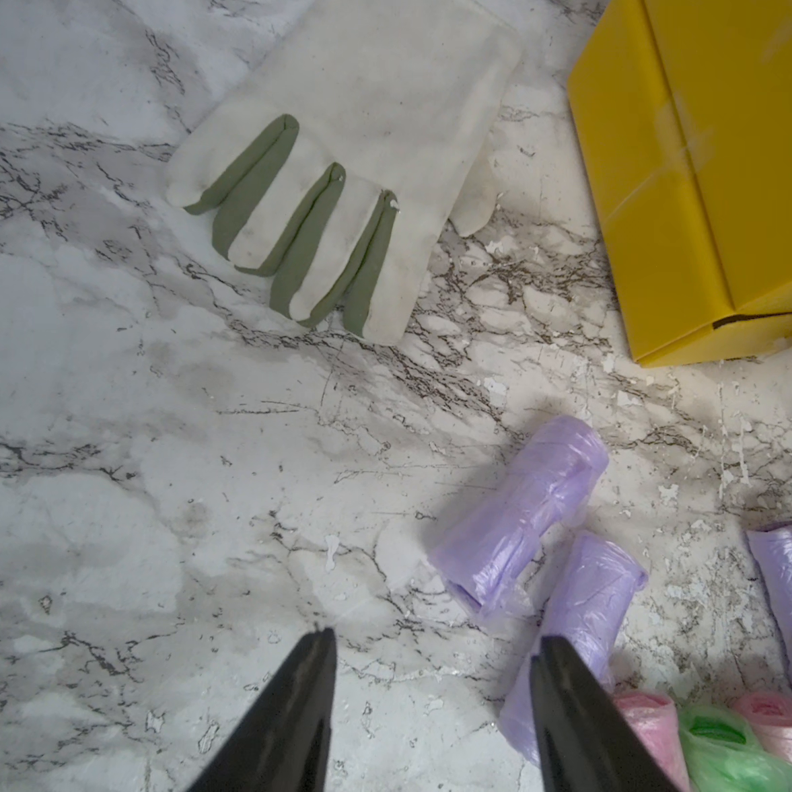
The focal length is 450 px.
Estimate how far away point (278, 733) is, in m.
0.069
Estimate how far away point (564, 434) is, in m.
0.234
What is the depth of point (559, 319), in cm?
28.3
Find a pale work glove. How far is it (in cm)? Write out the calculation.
Location: (356, 124)
Endpoints: (256, 69), (476, 230)
Apparent span = sqrt((476 - 256)^2 + (230 - 69)^2) = 273 px
Actual span ≈ 15.4 cm
Depth = focal length * actual span / apparent span = 450 * 15.4 / 273 = 25.4 cm
